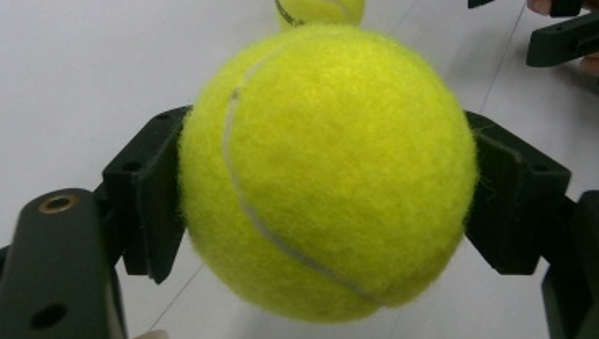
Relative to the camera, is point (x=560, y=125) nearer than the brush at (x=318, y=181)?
I can't tell, because I don't see any brush.
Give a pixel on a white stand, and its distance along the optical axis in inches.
I can't see the white stand here.
